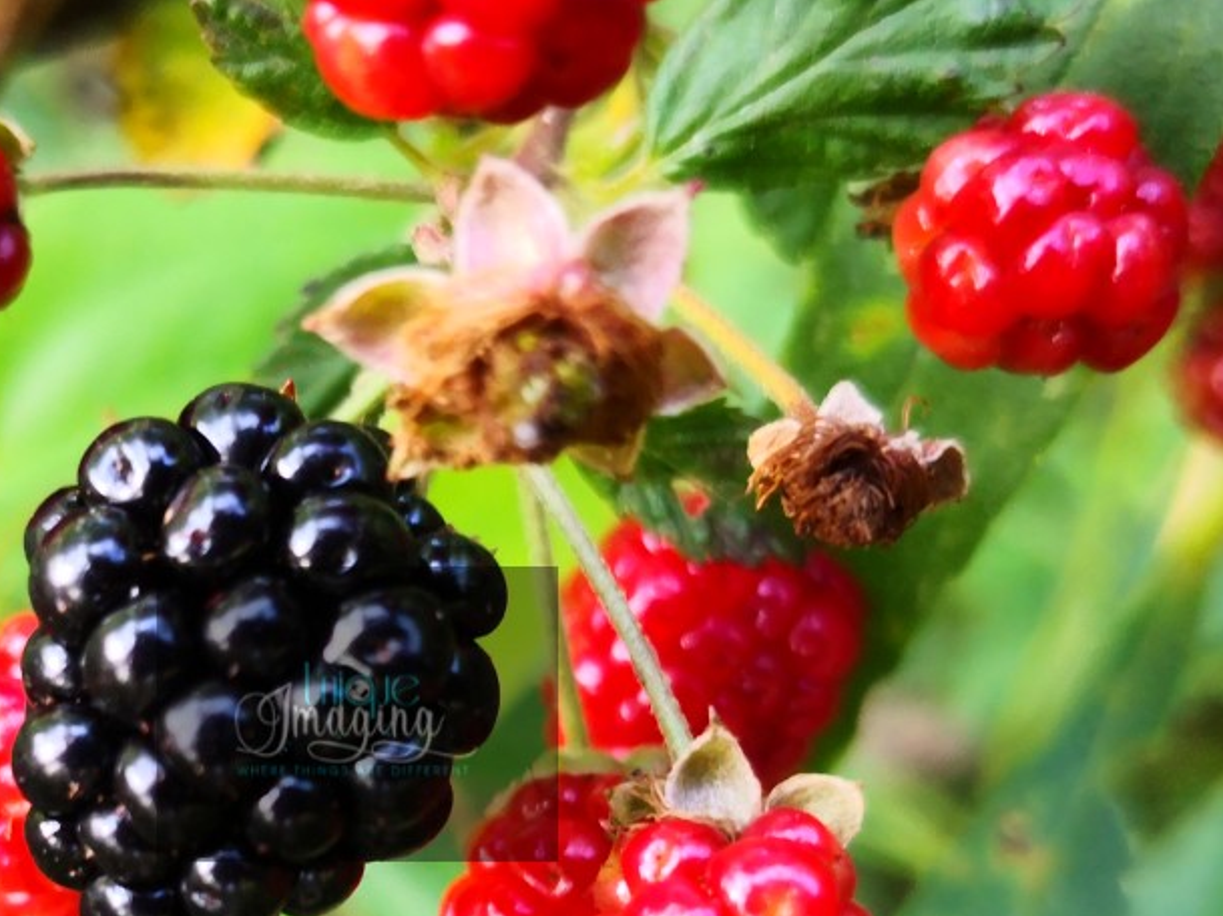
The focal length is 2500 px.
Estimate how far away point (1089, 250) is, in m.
0.088
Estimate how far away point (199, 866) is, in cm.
8.7
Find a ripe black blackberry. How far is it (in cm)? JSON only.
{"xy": [243, 673], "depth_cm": 8.6}
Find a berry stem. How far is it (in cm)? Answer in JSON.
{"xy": [229, 183], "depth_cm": 9.8}
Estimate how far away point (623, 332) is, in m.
0.085
